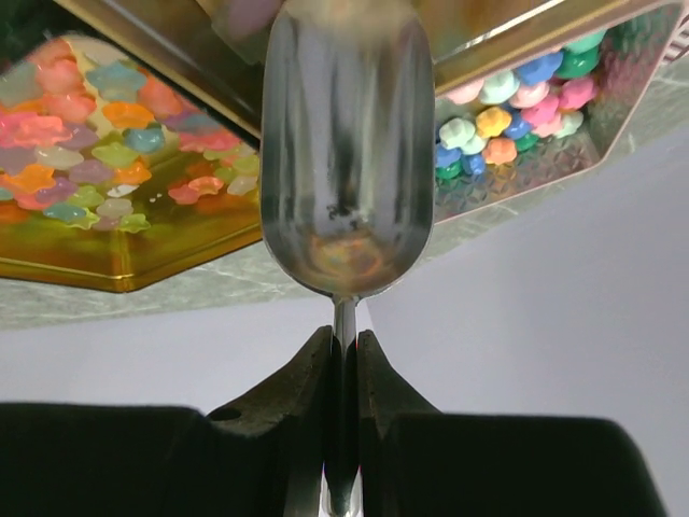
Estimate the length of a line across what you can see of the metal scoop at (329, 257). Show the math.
Physical size ≈ 4.6 cm
Opposite edges: (273, 256), (416, 259)
Size in pixels = sqrt((416 - 273)^2 + (259 - 256)^2) = 143 px
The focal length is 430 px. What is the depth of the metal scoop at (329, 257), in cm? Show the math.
Distance from the camera = focal length * physical size / size in pixels = 430 * 4.6 / 143 = 13.8 cm
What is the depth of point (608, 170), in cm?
49.4
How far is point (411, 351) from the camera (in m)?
0.761
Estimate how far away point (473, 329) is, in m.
0.659
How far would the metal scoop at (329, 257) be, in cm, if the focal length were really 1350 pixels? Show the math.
Distance from the camera = focal length * physical size / size in pixels = 1350 * 4.6 / 143 = 43.4 cm
